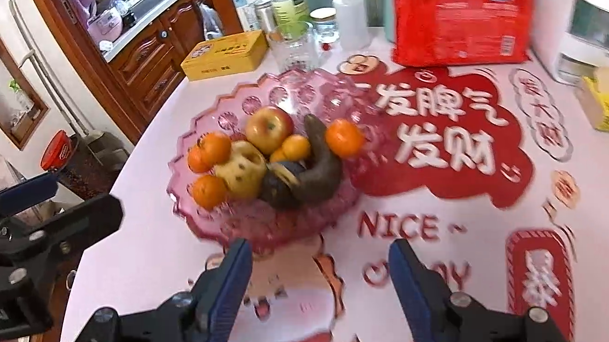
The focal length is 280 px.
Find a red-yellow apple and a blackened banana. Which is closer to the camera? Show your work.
Red-yellow apple: pixel (269, 127), depth ≈ 35.8 cm
Blackened banana: pixel (319, 166), depth ≈ 30.1 cm
Compare the depths: 30.1 < 35.8
Closer: blackened banana
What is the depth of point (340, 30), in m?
0.513
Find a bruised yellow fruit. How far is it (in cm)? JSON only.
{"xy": [245, 171], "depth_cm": 31.5}
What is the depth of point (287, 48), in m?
0.518
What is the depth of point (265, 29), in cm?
57.0
